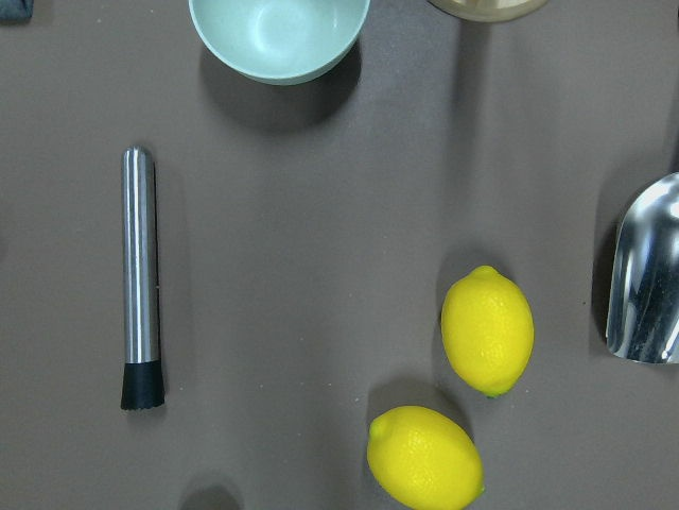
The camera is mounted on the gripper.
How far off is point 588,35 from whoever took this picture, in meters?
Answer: 0.402
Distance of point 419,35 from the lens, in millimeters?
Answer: 408
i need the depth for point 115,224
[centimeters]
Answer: 40.9
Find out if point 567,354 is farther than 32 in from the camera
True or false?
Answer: false
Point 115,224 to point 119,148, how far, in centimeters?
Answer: 6.5
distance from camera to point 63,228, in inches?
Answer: 16.2
